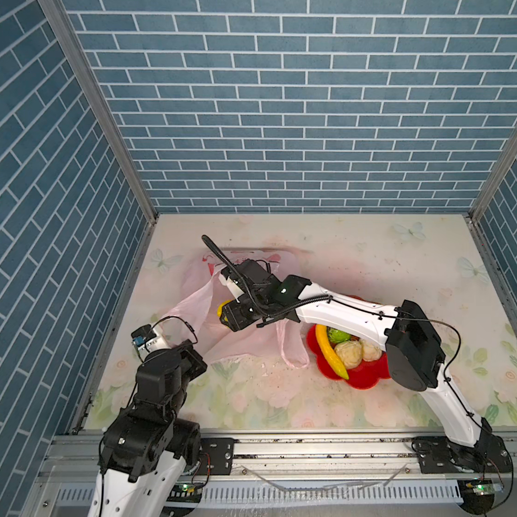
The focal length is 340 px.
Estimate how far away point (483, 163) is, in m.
1.114
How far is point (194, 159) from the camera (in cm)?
109.0
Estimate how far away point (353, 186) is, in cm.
117.9
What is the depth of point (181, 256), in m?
1.111
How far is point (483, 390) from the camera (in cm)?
85.7
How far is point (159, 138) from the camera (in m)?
1.032
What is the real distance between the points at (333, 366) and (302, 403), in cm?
11.9
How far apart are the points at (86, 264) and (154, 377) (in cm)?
51.9
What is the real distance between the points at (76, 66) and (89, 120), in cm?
13.5
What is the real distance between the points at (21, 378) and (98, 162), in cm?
57.2
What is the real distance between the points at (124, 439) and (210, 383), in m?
0.358
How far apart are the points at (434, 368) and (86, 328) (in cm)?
85.7
